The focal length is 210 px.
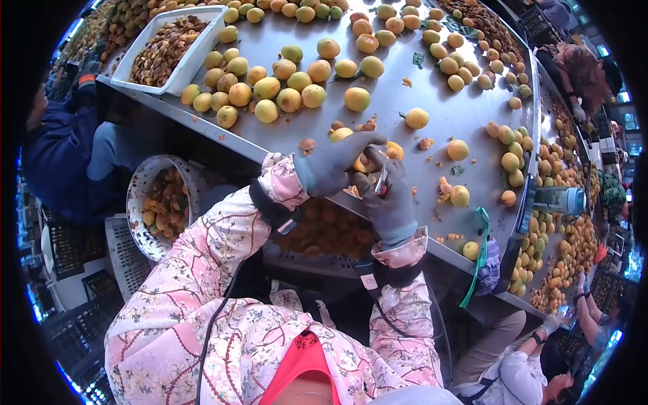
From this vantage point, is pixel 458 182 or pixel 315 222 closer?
pixel 458 182

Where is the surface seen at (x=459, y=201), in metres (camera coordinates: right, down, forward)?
(0.274, -0.007, 0.394)

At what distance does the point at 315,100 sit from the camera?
37.0cm

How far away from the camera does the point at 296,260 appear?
570mm

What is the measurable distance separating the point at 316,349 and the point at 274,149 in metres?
0.390

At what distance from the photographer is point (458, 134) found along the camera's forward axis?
42.7 cm

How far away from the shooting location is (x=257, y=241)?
0.949 feet

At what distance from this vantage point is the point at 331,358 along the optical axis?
8.32 inches

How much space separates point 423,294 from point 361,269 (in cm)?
10.7

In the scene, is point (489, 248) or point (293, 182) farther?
point (489, 248)

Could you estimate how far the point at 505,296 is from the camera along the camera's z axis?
1.370 feet

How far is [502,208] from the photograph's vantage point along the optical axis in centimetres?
44.6

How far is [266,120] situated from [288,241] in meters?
0.366

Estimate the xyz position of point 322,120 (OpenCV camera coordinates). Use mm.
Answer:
(-24, -184, 431)

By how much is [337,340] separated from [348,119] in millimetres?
406

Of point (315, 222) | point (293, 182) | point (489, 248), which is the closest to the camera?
point (293, 182)

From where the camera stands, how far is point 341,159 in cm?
26.3

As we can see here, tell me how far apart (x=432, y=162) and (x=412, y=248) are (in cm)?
24.8

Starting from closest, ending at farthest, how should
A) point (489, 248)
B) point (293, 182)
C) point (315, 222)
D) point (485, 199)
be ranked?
point (293, 182)
point (489, 248)
point (485, 199)
point (315, 222)

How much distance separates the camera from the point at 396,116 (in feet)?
1.329

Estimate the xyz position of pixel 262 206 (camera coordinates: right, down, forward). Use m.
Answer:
(-0.096, 0.003, 0.270)

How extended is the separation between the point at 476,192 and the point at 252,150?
520 millimetres

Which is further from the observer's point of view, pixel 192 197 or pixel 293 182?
pixel 192 197
